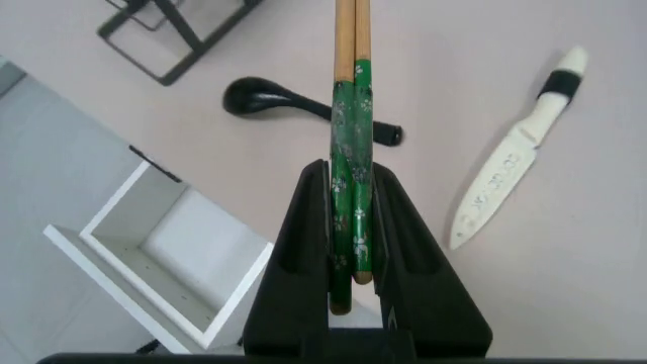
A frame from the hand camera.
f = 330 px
**What width must the gripper clear to close on the knife seen at (509, 163)? Roughly is fine.**
0.03m

**Which object has the greater depth, the knife seen at (509, 163) or the white drawer seen at (172, 256)?**
The white drawer

